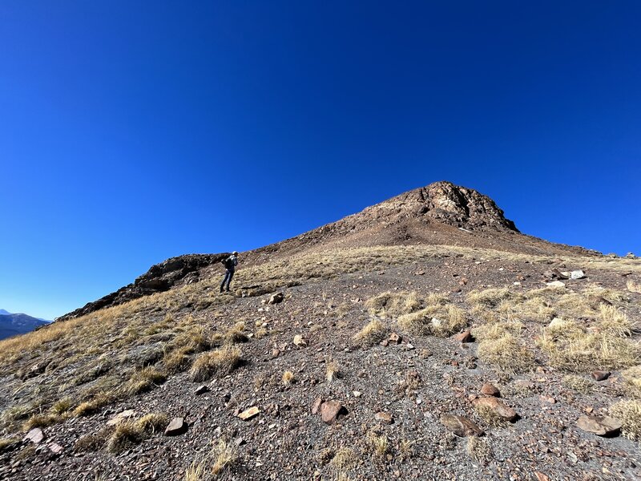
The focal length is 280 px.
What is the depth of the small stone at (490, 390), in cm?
517.8
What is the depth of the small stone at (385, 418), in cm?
486.3
